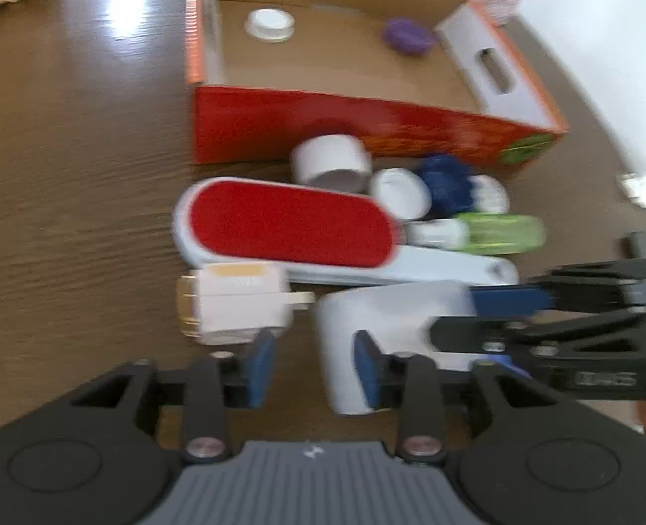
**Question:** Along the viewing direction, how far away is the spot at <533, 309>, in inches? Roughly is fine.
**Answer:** 8 inches

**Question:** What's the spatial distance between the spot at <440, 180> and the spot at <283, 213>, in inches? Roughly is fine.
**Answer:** 5 inches

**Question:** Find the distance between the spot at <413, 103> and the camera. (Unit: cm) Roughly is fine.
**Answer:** 21 centimeters

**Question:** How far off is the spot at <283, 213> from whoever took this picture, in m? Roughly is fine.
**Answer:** 0.20 meters

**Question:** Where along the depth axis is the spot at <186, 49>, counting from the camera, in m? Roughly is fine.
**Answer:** 0.27 meters

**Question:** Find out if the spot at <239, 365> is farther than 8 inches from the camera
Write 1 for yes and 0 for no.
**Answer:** 0

